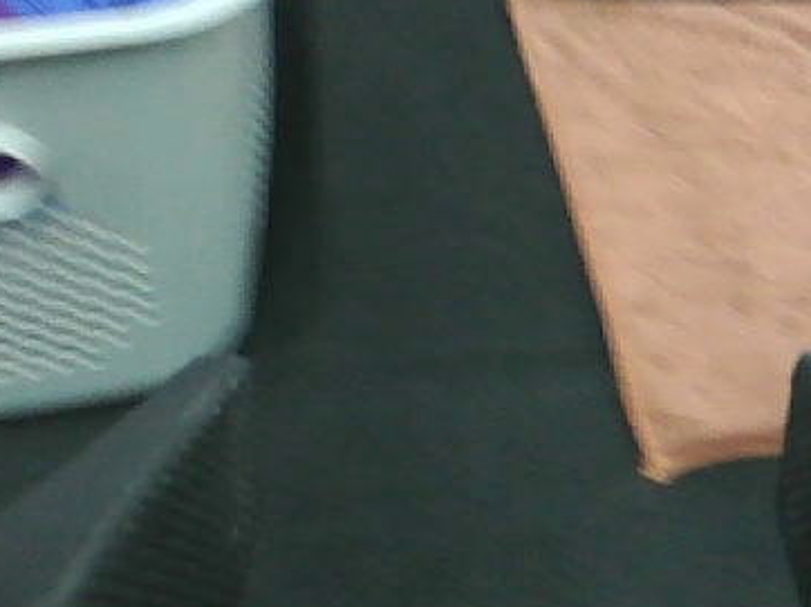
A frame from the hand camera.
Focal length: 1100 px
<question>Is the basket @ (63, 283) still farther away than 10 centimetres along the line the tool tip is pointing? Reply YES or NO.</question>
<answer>YES</answer>
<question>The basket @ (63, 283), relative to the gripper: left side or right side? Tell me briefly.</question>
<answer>My answer: left.</answer>
